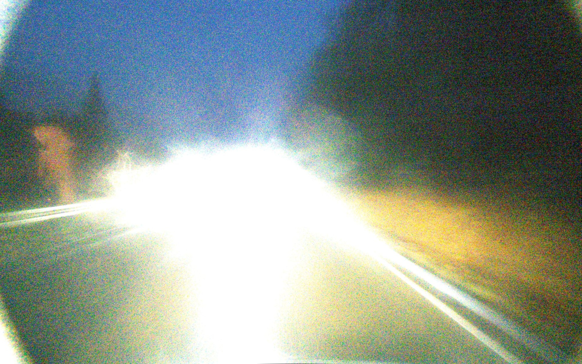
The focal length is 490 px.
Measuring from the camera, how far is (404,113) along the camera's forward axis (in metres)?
26.7

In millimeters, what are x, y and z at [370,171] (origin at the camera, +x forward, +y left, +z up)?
(31940, -4874, 473)

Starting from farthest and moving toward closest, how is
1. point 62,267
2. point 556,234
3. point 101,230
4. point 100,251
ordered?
1. point 101,230
2. point 100,251
3. point 62,267
4. point 556,234

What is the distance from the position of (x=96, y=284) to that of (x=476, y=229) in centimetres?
743

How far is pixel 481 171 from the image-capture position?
16176mm

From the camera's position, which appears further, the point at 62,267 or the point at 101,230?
the point at 101,230

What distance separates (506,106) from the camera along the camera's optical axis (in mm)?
14955

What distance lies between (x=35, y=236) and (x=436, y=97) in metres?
16.7

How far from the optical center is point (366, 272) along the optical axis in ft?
27.5

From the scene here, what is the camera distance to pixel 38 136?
57.9 m

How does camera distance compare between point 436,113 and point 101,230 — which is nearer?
point 101,230

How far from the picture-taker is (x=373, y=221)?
17.8 metres

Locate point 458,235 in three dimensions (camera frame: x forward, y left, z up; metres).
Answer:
(10.63, -3.53, -1.17)

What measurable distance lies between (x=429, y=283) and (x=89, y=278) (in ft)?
17.1

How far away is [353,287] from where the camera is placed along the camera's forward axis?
726 centimetres

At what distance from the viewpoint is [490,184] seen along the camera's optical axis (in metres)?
13.1

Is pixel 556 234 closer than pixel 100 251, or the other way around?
pixel 556 234

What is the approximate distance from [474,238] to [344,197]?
19640mm

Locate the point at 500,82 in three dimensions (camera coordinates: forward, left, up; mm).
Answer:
(15232, -6362, 2867)

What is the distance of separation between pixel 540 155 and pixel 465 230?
544cm

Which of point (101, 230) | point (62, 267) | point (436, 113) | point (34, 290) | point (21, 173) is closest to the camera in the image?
point (34, 290)

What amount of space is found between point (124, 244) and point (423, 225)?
7.69m

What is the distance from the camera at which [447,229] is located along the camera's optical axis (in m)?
11.8
